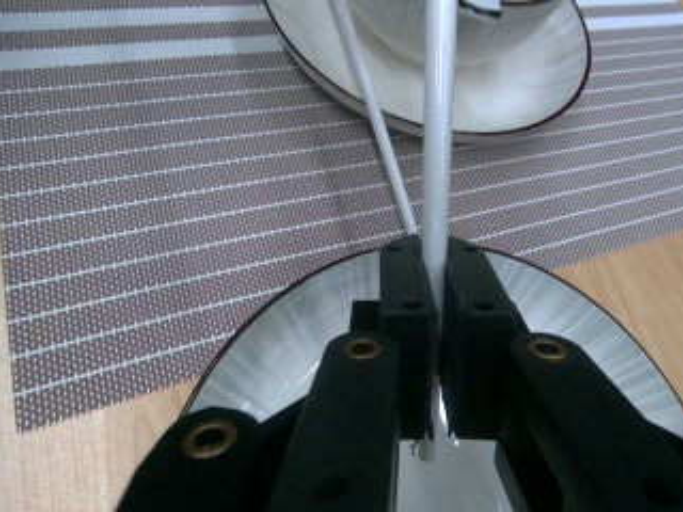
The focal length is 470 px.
The 3D distance between the long white utensil handle at 438,137 and the thinner white rod at 370,105 comes to 111 mm.
The 3D distance between the point at 154,233 and the point at 357,269 comes to 87 mm.
The 3D distance between the point at 105,182 and the point at 658,208 comes to 279 mm.
The 3D distance between the point at 389,158 and the point at 193,284 comes to 93 mm.
The point at 570,188 is at a depth of 239 mm.
Along the depth axis, the point at 389,158 lies beyond the long white utensil handle at 438,137 by 104 mm.
The point at 105,182 is at a depth of 197 mm.
